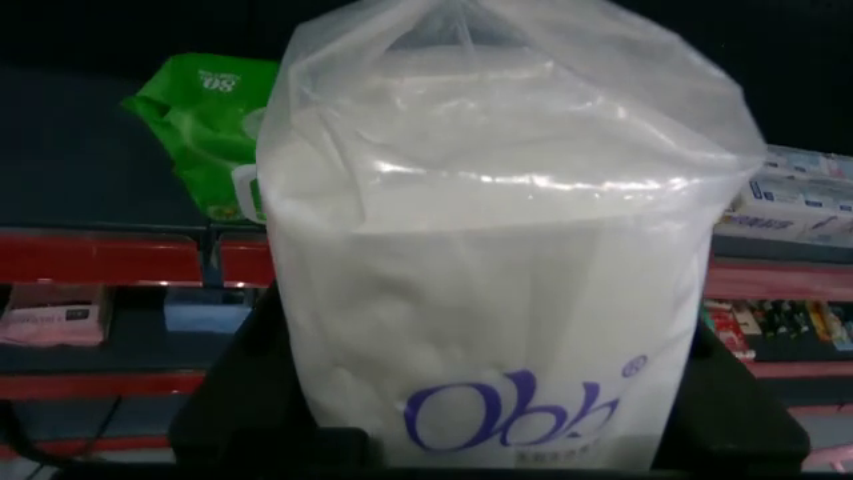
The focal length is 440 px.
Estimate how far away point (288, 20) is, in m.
0.44
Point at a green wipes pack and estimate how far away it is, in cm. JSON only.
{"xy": [200, 104], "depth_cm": 23.4}
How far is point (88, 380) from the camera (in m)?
0.61
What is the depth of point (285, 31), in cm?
43.9
